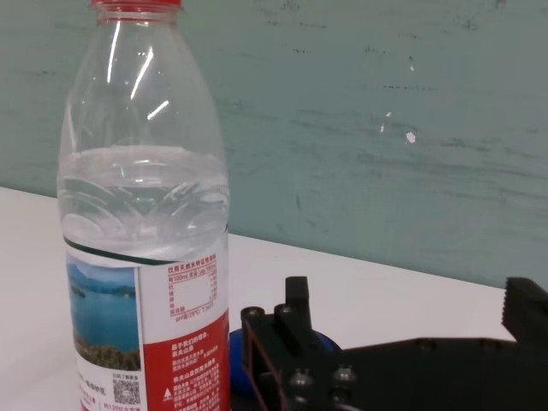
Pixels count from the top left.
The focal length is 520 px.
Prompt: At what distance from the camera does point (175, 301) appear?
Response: 18.9 centimeters

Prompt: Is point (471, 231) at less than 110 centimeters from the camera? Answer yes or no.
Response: Yes

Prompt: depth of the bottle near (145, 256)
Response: 18.1 centimeters

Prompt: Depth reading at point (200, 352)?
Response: 20.2 centimeters

